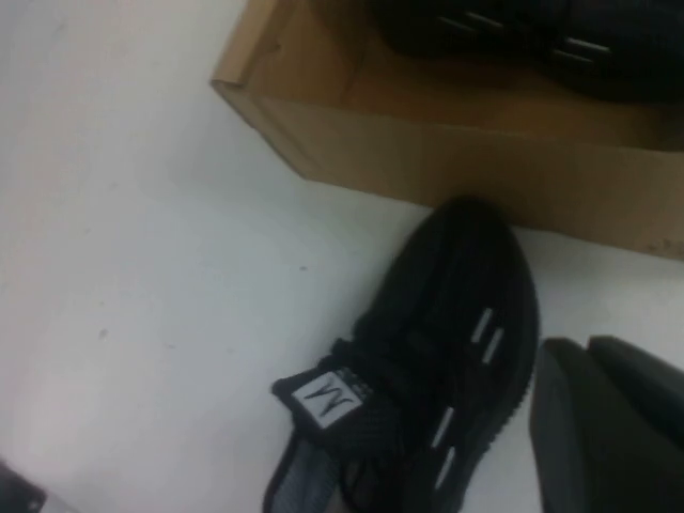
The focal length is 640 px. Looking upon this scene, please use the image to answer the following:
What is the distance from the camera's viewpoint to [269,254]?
20.37 inches

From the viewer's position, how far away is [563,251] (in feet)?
1.362

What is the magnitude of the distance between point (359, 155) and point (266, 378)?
0.579ft

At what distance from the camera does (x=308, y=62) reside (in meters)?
0.493

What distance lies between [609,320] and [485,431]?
0.330ft

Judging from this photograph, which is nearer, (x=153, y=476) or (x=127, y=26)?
(x=153, y=476)

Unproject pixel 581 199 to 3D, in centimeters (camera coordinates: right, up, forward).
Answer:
(13.7, 3.6, 35.7)

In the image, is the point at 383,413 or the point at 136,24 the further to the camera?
the point at 136,24

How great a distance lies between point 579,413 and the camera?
0.091m

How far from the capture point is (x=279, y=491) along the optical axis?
0.367 metres

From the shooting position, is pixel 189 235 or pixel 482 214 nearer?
pixel 482 214

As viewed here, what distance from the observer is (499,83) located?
48.2cm

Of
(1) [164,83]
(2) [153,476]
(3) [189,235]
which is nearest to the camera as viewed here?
(2) [153,476]

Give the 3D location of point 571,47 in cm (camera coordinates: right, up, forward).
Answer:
(15.0, 13.6, 40.8)

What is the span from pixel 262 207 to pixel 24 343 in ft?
0.867

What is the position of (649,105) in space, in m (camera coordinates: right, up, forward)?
(0.207, 0.104, 0.425)

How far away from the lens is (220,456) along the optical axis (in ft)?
1.521

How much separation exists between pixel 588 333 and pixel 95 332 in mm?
403

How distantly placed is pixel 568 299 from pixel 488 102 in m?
0.165

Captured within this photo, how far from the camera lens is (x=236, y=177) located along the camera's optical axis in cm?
56.7

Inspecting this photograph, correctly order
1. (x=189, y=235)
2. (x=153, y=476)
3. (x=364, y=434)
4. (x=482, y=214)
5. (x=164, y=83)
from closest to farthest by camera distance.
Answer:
1. (x=364, y=434)
2. (x=482, y=214)
3. (x=153, y=476)
4. (x=189, y=235)
5. (x=164, y=83)

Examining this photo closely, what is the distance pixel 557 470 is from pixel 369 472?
298 mm

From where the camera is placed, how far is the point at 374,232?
1.584ft
